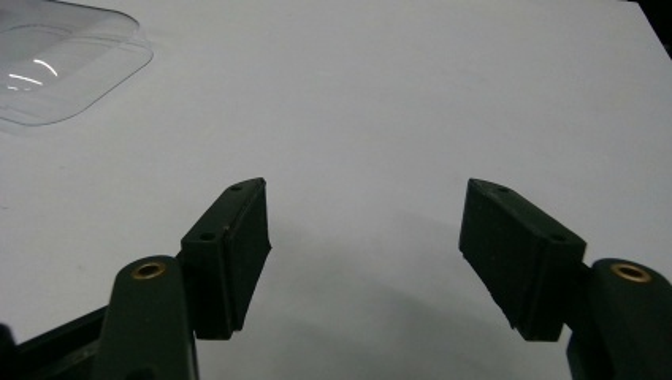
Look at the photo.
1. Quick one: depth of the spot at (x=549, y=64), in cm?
Looks like 22.2 centimetres.
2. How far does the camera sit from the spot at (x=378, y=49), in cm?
Somewhere near 23.4 centimetres.
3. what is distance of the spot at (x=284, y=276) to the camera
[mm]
It's 127 millimetres away.
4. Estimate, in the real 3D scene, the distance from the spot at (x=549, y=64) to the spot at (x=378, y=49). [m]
Around 0.111 metres, point to point.
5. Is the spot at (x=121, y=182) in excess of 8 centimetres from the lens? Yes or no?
Yes.
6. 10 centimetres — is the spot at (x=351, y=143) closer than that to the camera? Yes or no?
No.
